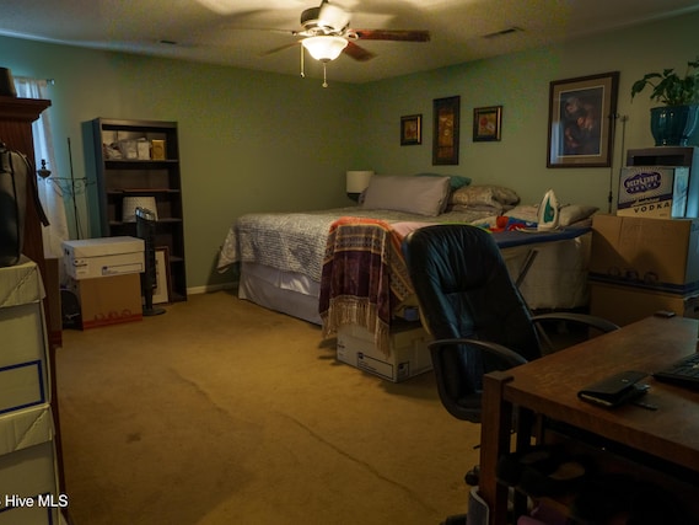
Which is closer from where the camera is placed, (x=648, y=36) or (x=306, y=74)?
(x=648, y=36)

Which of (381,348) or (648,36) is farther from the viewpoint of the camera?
(648,36)

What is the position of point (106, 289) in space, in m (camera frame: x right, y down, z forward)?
(-1.91, 0.21, 4.09)

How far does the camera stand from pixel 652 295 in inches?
129

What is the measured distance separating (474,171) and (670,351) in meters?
3.93

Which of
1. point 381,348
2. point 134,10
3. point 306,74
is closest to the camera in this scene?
point 381,348

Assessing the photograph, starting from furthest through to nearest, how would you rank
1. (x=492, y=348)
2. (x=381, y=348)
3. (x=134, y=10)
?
1. (x=134, y=10)
2. (x=381, y=348)
3. (x=492, y=348)

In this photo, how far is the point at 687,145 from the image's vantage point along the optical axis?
11.6ft

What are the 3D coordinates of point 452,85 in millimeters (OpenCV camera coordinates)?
(1018, -1745, 5134)

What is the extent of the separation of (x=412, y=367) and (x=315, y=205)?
332 centimetres

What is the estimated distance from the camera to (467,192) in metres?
4.72

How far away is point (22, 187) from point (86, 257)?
9.80 ft

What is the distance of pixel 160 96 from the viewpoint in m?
4.82

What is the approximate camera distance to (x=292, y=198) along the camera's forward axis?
5804mm

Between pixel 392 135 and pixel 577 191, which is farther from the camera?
pixel 392 135

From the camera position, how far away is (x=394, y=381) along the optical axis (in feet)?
9.70

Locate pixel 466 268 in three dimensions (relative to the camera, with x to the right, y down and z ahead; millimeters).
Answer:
(418, 22, 1863)

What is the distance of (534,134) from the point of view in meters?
4.52

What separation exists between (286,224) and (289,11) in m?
1.56

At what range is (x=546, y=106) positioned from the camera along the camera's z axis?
14.5ft

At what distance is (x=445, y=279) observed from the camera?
1800mm

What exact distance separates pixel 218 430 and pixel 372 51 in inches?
135

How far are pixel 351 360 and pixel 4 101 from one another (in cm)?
233
